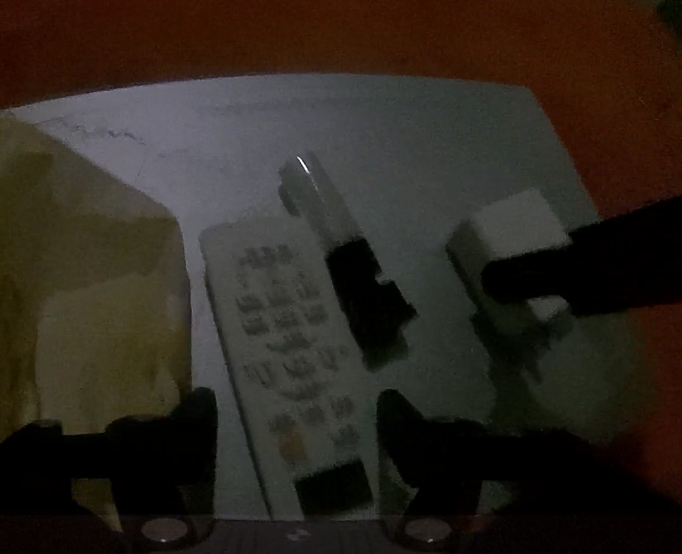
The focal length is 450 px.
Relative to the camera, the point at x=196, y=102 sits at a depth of 0.209 metres.
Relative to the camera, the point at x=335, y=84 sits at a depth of 0.237 metres.
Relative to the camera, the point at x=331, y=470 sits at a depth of 0.148 metres.
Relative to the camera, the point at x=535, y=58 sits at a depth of 0.380 metres.
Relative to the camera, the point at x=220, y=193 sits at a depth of 0.192 metres.
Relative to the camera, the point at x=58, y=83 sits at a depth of 0.231 metres.
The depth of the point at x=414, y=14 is 0.350 metres.
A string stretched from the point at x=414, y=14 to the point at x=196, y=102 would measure 0.249 metres.
